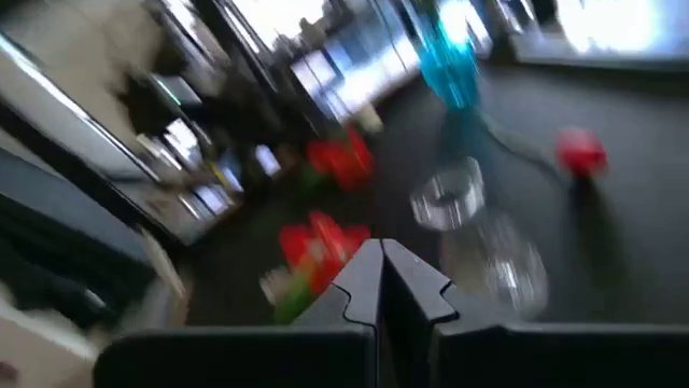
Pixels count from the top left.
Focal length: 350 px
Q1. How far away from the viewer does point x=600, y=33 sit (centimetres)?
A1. About 50.0 centimeters.

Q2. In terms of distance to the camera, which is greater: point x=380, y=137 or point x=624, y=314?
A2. Point x=380, y=137.

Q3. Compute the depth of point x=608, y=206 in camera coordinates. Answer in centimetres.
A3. About 31.1 centimeters.

